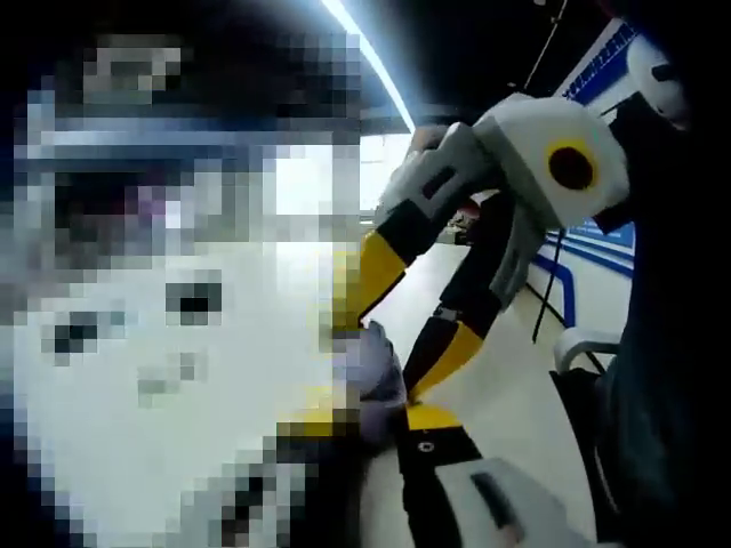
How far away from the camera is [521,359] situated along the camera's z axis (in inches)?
6.22

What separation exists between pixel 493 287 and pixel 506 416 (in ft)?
0.24

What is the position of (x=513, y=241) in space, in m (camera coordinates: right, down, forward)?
(0.078, -0.024, 0.115)

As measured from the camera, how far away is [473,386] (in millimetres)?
135

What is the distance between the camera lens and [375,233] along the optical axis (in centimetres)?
9.8

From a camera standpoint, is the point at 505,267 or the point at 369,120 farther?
the point at 369,120

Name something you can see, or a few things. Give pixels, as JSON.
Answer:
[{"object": "case", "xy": [368, 368]}]

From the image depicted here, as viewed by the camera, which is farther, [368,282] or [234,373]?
[234,373]

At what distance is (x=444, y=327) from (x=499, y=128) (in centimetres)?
10.0

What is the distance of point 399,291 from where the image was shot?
316 mm

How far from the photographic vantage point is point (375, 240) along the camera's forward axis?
3.83 inches

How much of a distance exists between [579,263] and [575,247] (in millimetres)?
165

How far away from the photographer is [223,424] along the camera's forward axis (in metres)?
0.10

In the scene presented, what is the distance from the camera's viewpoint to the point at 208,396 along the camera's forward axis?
0.11 meters

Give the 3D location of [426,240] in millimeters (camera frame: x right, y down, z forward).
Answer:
(24, -21, 106)

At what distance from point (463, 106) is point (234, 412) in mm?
4219

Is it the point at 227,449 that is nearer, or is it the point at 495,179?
the point at 227,449

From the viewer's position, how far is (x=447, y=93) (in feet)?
8.44
